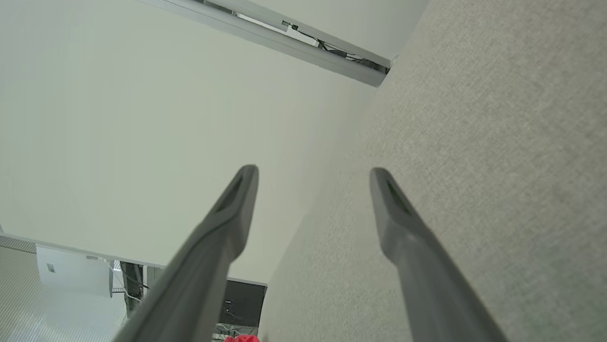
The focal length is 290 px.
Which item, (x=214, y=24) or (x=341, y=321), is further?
(x=214, y=24)

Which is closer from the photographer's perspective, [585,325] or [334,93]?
[585,325]

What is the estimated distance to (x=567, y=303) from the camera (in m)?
0.111

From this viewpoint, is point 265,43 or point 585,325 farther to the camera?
point 265,43

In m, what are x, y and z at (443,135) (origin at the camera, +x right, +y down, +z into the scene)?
(0.104, -0.027, 0.206)

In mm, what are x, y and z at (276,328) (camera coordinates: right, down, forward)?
(-46, 275, 515)

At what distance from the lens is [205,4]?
58.7cm

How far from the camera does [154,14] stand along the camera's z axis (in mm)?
589

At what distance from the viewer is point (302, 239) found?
509 mm

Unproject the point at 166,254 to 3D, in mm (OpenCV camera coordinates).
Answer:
(-517, 315, 1117)

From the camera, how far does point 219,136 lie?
77.7 cm

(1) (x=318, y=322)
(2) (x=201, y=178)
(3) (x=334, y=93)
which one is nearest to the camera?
(1) (x=318, y=322)

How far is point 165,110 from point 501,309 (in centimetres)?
77.2

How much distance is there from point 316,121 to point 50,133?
711 mm

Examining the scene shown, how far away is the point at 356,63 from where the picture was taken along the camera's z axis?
64.2 cm

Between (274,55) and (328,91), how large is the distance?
0.496 ft

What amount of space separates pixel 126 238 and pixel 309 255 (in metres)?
0.900

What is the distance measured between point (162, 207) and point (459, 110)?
964mm

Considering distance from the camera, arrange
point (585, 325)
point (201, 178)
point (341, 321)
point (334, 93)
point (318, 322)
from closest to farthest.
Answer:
point (585, 325) < point (341, 321) < point (318, 322) < point (334, 93) < point (201, 178)

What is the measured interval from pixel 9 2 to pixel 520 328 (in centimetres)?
93.2

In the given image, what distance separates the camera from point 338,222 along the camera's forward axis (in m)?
0.360

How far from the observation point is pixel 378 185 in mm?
95

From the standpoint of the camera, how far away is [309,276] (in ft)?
1.365
